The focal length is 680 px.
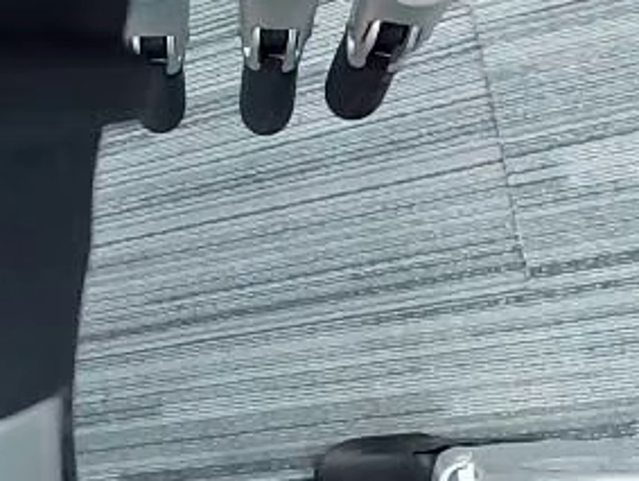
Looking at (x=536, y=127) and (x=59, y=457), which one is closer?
(x=59, y=457)

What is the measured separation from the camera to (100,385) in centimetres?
67.1

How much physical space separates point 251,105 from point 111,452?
0.542 metres

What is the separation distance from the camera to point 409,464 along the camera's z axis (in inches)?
22.94

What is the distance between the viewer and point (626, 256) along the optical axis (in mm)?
635

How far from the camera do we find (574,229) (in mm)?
646

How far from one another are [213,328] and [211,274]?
55 mm

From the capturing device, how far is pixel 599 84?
0.675 m

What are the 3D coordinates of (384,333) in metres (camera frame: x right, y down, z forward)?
(0.056, 0.084, 0.644)

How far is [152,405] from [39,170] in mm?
644

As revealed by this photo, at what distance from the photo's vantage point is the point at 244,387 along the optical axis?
0.649 metres

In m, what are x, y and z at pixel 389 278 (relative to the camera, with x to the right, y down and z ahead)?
(0.060, 0.036, 0.656)

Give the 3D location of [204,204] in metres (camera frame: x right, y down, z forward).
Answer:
(-0.119, -0.038, 0.704)

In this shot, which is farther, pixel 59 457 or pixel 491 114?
pixel 491 114

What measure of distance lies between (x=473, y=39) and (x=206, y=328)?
37.1 cm

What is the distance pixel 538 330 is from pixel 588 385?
55mm

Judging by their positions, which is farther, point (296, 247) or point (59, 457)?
point (296, 247)

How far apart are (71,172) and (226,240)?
63.8 cm

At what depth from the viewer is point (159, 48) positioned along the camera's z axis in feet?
0.489

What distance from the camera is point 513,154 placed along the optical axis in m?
0.670

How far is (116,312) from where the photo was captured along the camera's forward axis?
27.14 inches
